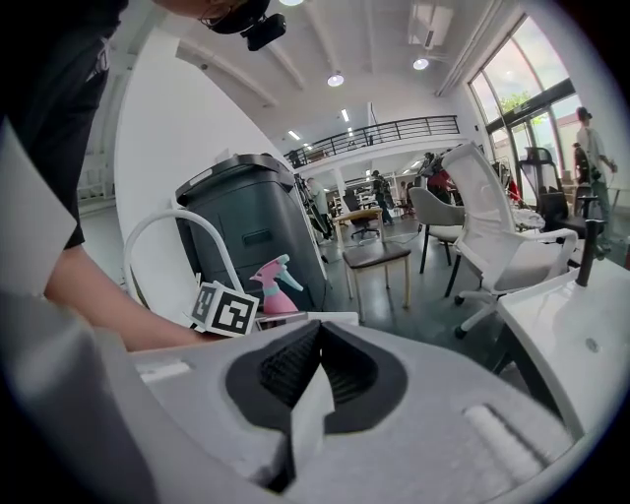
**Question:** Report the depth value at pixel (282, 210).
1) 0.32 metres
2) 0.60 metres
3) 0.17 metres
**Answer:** 2)

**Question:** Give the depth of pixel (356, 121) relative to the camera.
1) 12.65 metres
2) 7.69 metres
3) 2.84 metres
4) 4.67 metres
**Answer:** 4)

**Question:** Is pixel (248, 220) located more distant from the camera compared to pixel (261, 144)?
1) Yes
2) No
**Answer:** 2)

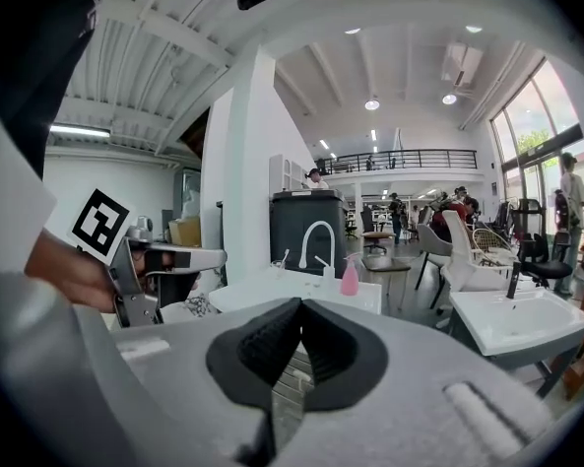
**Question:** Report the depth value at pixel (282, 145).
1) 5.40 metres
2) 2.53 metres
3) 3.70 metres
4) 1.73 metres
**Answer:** 2)

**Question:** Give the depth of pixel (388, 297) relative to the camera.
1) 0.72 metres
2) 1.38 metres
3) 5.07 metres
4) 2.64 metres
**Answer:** 2)

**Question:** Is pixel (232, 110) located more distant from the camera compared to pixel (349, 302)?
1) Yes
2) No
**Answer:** 1)

